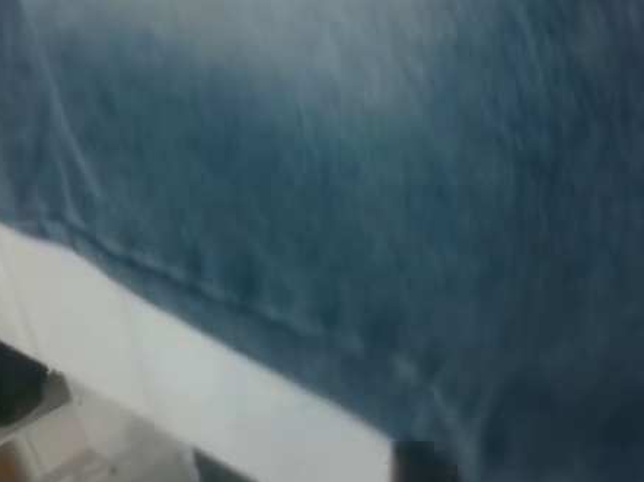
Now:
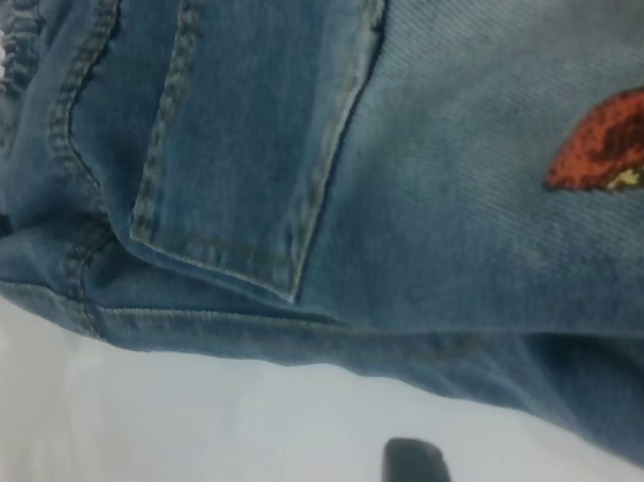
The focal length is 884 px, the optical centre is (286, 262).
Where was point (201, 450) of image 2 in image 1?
out of view
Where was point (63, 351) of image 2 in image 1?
out of view
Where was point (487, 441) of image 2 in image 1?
out of view
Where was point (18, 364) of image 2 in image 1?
out of view
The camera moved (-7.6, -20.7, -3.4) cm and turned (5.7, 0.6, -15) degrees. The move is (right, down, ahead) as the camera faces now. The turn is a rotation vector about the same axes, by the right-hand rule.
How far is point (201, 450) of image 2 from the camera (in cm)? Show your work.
Same point in image 1: out of view, so can't triangulate
Depth ≈ 34.9 cm
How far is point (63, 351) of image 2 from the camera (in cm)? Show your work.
Same point in image 1: out of view, so can't triangulate
Depth ≈ 46.1 cm
